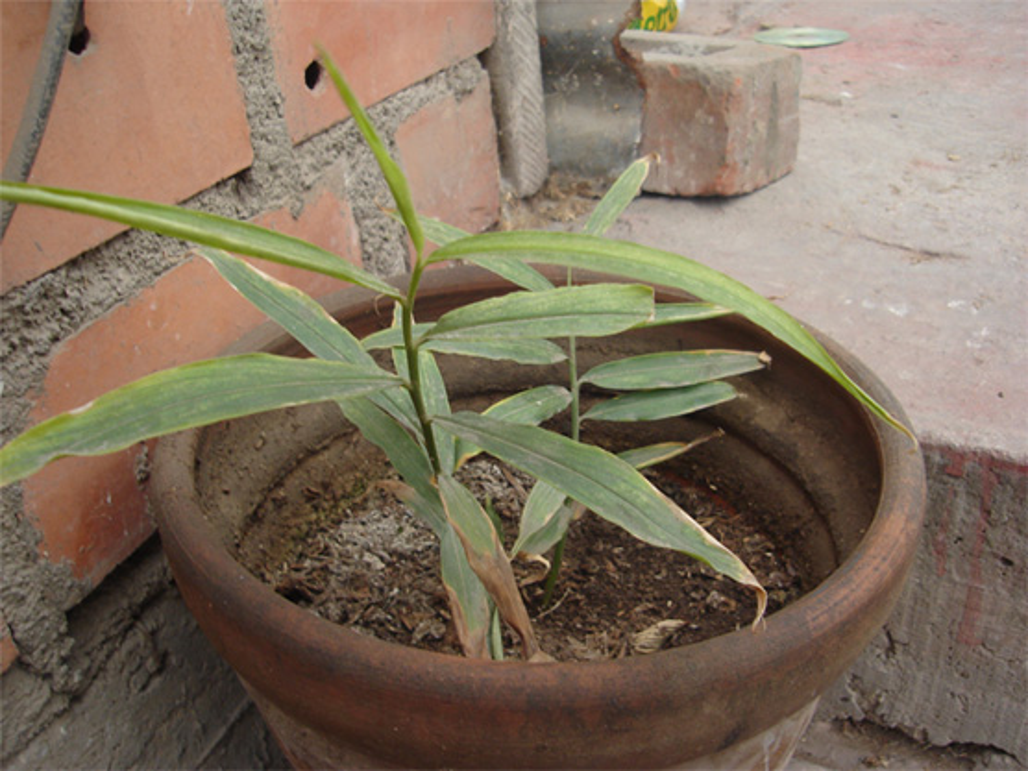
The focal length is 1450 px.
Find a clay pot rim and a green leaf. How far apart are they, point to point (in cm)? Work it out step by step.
Clay pot rim: at (768, 640), depth ≈ 53.7 cm
Green leaf: at (660, 276), depth ≈ 51.0 cm
Gap in the image plane ≈ 13.9 cm
Depth gap = 53.7 − 51.0 = 2.7 cm
Distance = √(gap in the image plane² + depth gap²) = √(13.9² + 2.7²) = 14.2 cm
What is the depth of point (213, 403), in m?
0.524
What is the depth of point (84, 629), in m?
0.692
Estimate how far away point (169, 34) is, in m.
0.679
